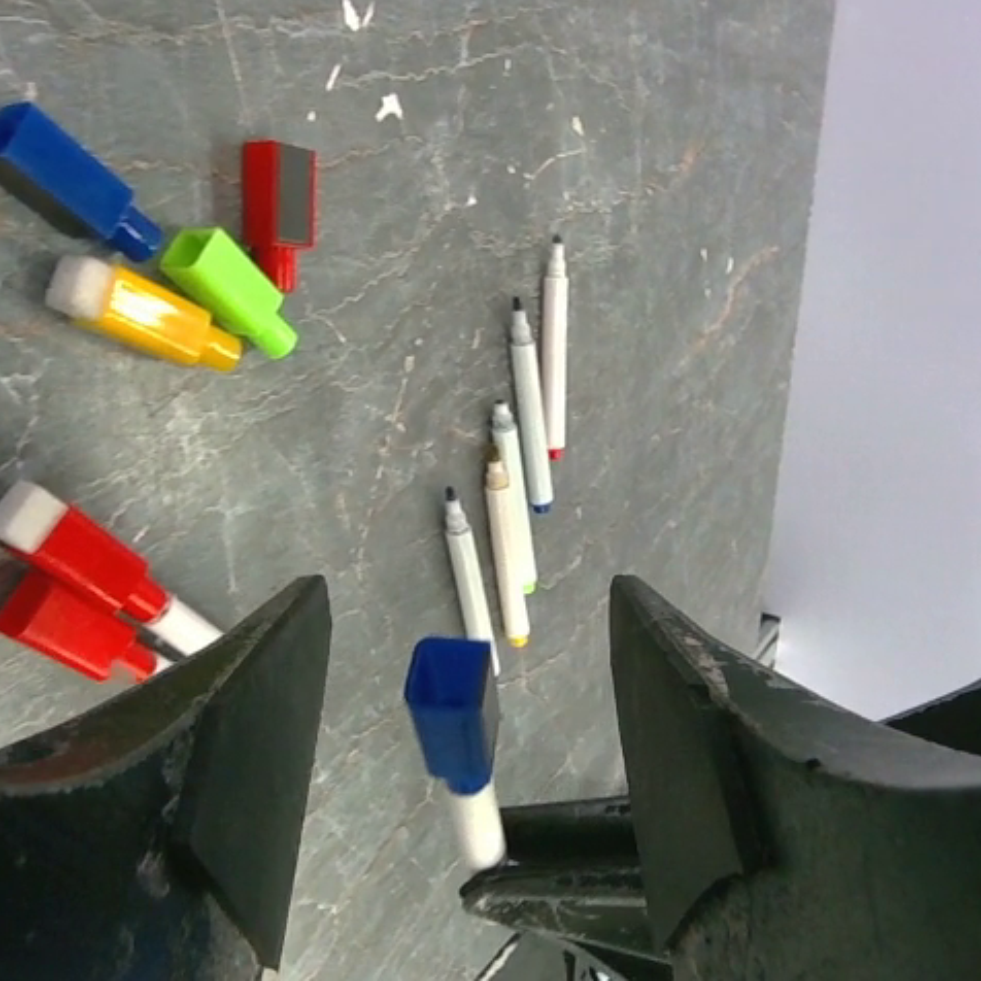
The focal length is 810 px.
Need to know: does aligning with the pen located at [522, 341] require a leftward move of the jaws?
No
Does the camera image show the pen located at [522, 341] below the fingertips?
No.
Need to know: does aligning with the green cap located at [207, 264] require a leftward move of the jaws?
Yes
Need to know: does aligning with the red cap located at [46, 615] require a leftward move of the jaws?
Yes
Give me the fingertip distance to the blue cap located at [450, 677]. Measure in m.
Around 0.029 meters to the blue cap located at [450, 677].
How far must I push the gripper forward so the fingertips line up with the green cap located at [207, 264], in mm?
The green cap located at [207, 264]: 63 millimeters.
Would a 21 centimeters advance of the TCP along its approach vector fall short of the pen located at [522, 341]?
No
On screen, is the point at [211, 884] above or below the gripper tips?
In the photo, the point at [211, 884] is below the gripper tips.
